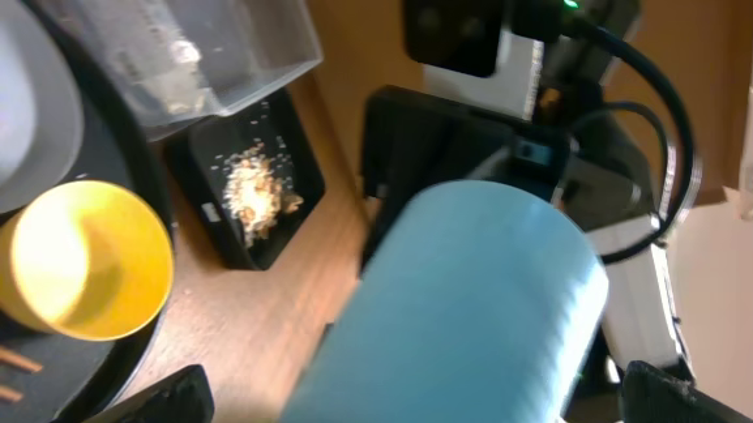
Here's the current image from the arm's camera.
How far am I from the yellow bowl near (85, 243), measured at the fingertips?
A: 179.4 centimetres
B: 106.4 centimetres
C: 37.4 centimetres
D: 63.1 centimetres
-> C
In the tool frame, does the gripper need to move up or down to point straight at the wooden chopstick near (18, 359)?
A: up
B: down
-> B
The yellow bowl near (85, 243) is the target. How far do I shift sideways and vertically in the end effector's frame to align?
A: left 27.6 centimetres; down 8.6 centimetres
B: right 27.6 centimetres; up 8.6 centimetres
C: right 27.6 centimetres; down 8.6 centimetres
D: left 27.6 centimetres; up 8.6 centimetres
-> A
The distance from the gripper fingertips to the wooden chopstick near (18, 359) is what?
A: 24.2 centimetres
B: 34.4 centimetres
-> B
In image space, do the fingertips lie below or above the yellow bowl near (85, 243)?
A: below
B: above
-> A
